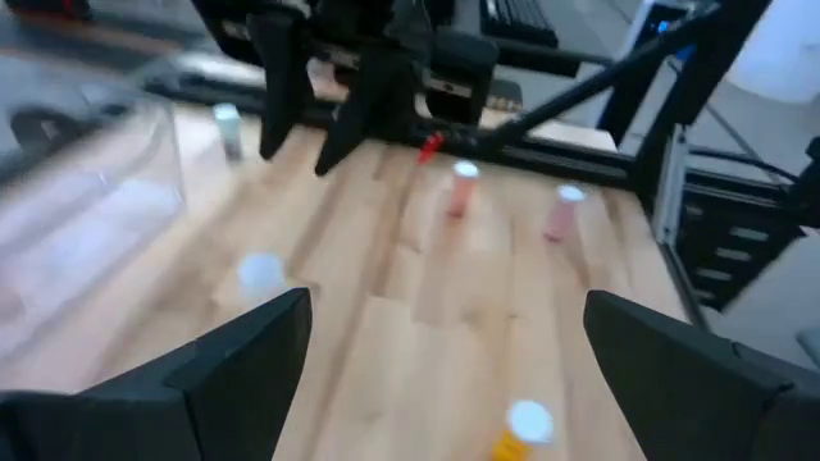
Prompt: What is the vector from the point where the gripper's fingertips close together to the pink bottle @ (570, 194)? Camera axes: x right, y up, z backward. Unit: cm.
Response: [16.2, 6.3, -34.4]

